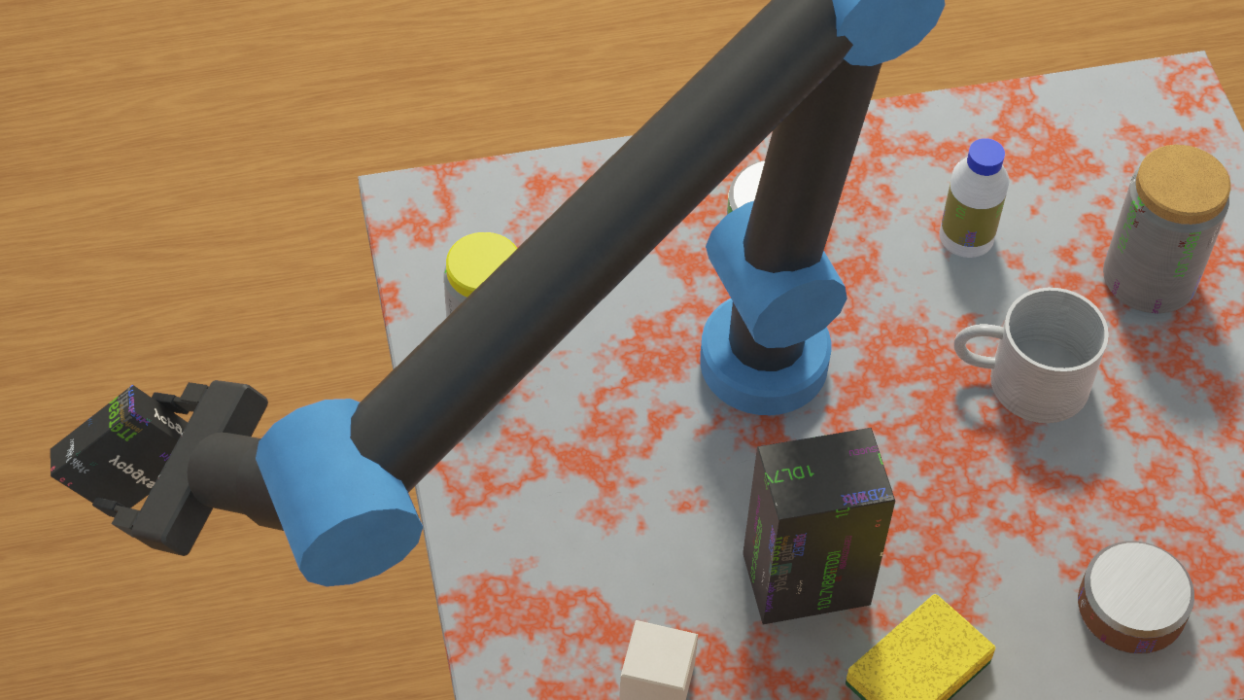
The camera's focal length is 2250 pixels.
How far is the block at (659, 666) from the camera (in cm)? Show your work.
Actual size: about 5.1 cm
Opposite edges: (625, 659), (691, 674)
Apparent size = sqrt((691 - 625)^2 + (674 - 659)^2) = 68 px
Distance from the camera = focal length * actual size / apparent size = 2250 * 5.1 / 68 = 168.8 cm
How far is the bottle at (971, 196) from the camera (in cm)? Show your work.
Actual size: about 4.7 cm
Opposite edges: (949, 191), (1003, 204)
Apparent size = sqrt((1003 - 949)^2 + (204 - 191)^2) = 56 px
Distance from the camera = focal length * actual size / apparent size = 2250 * 4.7 / 56 = 188.8 cm
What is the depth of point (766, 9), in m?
1.512
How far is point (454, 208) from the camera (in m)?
1.979
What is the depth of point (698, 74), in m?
1.503
